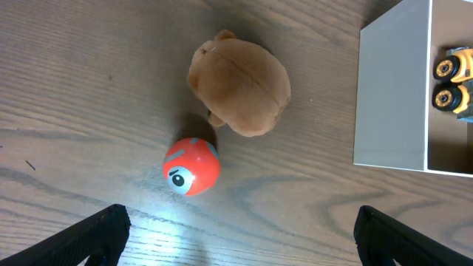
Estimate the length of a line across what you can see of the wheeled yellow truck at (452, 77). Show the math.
True size ≈ 8.2 cm
Opposite edges: (451, 111), (453, 49)
Size in the image = √((453 − 451)² + (111 − 49)²) = 62 px
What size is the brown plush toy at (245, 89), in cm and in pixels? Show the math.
True size ≈ 10.1 cm
Opposite edges: (192, 64), (283, 108)
Size in the image = √((283 − 192)² + (108 − 64)²) = 101 px
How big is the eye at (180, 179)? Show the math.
True size ≈ 2.6 cm
Opposite edges: (170, 169), (189, 188)
Size in the image = √((189 − 170)² + (188 − 169)²) = 27 px
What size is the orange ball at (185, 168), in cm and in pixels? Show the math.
True size ≈ 5.4 cm
Opposite edges: (166, 178), (216, 153)
Size in the image = √((216 − 166)² + (178 − 153)²) = 56 px
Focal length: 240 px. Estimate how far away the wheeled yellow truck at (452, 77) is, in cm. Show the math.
Distance = focal length × true size ÷ size in the image = 240 × 8.2 ÷ 62 = 31.7 cm
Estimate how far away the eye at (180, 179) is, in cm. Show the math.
Distance = focal length × true size ÷ size in the image = 240 × 2.6 ÷ 27 = 23.1 cm
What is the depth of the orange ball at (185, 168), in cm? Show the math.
Distance = focal length × true size ÷ size in the image = 240 × 5.4 ÷ 56 = 23.1 cm
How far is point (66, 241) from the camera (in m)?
0.065
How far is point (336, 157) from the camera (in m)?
0.314
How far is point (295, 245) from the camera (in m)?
0.297
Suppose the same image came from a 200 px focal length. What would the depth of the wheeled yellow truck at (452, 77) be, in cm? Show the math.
Distance = focal length × true size ÷ size in the image = 200 × 8.2 ÷ 62 = 26.5 cm
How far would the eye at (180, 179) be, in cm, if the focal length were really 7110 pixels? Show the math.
Distance = focal length × true size ÷ size in the image = 7110 × 2.6 ÷ 27 = 684.7 cm
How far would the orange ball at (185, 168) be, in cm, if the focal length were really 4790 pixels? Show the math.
Distance = focal length × true size ÷ size in the image = 4790 × 5.4 ÷ 56 = 461.9 cm
